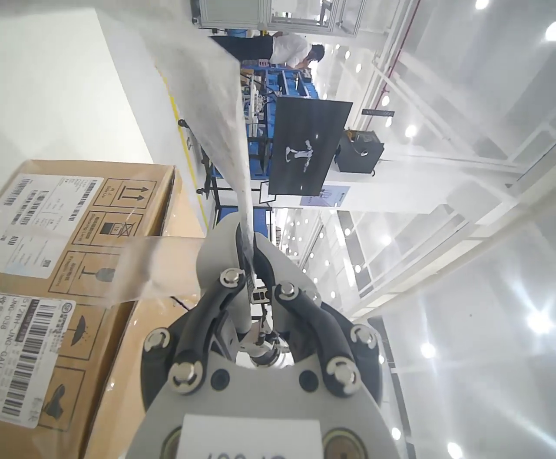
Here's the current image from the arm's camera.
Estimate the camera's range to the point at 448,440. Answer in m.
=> Approx. 3.522 m.
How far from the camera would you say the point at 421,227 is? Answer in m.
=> Approx. 4.985 m.
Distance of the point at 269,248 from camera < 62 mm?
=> Nope.
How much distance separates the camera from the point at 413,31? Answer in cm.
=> Approx. 471.9 cm.
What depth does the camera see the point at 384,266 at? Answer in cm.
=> Approx. 554.2 cm.
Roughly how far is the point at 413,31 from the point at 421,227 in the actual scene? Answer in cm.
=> Approx. 495.3 cm.
